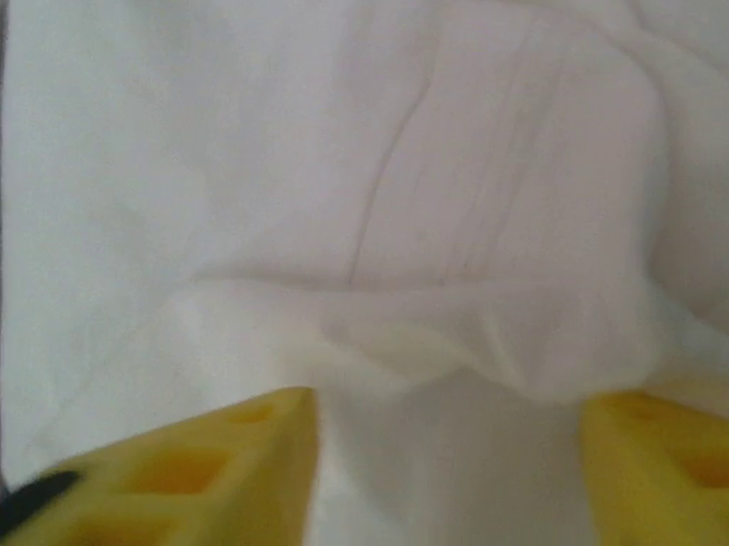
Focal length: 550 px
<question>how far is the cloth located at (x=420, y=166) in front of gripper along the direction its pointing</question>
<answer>4 centimetres</answer>
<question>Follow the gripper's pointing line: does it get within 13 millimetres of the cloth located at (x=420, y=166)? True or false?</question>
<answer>false</answer>
